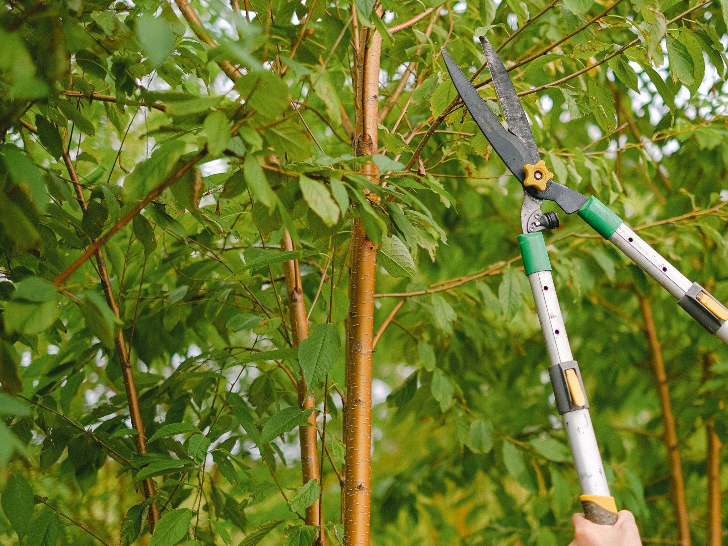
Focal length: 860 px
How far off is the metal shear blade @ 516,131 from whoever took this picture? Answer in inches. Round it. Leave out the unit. 44
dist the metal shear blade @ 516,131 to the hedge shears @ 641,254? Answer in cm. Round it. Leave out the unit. 23
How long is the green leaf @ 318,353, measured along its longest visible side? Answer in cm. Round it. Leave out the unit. 8
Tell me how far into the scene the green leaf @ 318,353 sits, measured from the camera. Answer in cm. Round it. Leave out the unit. 100
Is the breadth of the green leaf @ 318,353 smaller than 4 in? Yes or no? yes
